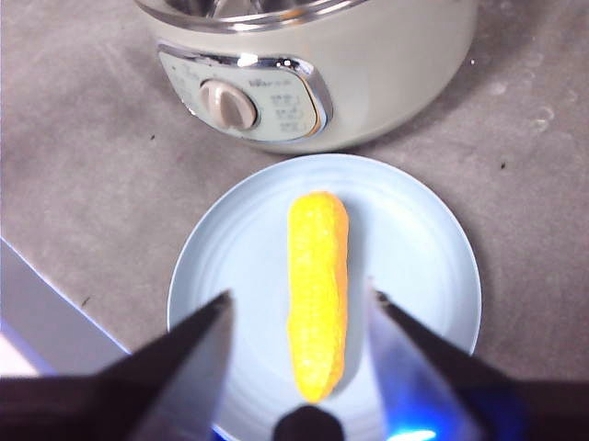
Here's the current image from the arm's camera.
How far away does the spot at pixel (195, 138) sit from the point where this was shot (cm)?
37.8

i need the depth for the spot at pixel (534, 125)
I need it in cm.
30.5

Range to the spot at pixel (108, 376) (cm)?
7.7

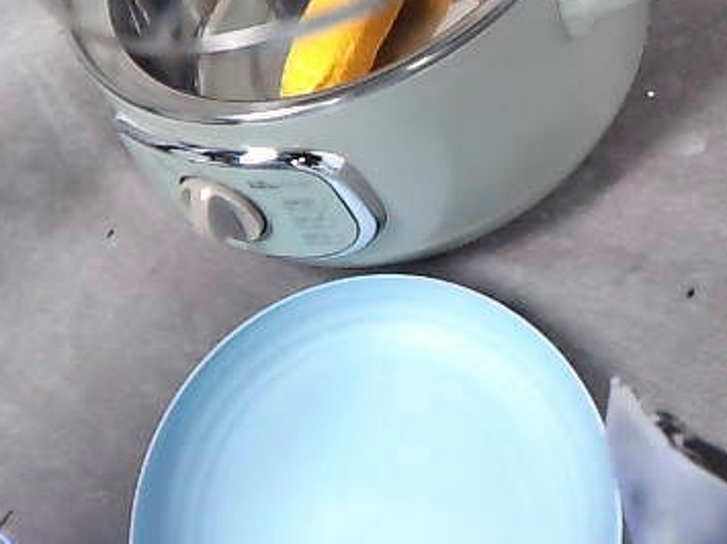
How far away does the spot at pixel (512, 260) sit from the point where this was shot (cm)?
42.0

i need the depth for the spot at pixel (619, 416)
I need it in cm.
13.7

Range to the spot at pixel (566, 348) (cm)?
39.4

